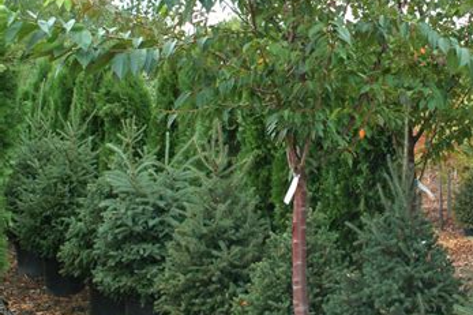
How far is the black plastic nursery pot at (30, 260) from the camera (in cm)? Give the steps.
Edge pixels: (16, 246), (39, 278)
True size ≈ 40.2 cm
Size in the image = √((39 - 16)² + (278 - 246)²) = 39 px
Focal length ≈ 820 px
Depth = focal length · true size / size in the image = 820 · 40.2 / 39 = 845.2 cm
